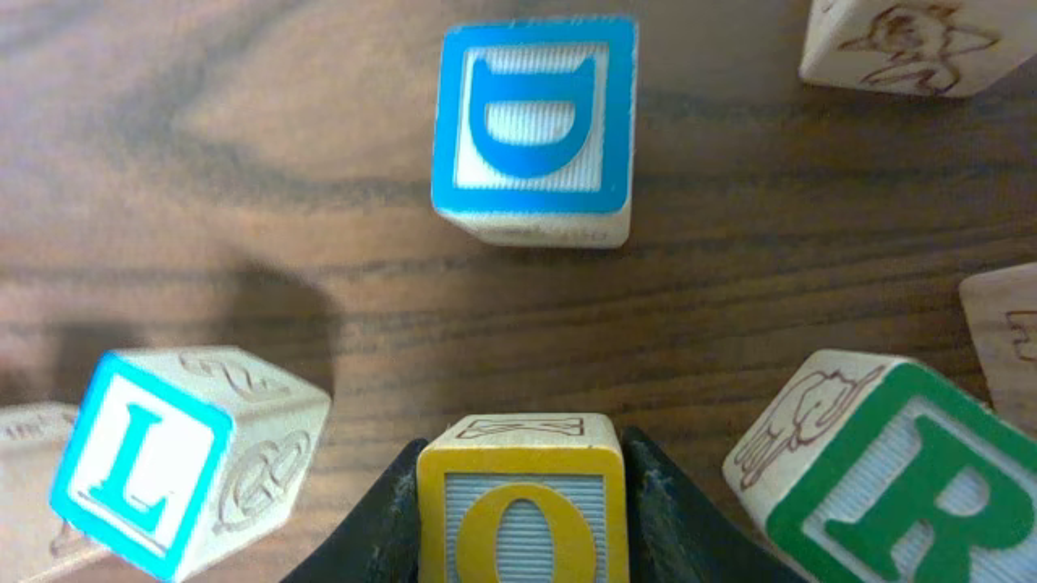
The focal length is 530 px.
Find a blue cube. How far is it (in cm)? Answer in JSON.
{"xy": [535, 119], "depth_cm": 7.8}
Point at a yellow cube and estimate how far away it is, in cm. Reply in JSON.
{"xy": [520, 472], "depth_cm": 7.6}
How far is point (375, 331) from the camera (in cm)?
11.4
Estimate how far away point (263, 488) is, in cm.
10.0
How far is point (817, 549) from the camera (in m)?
0.065
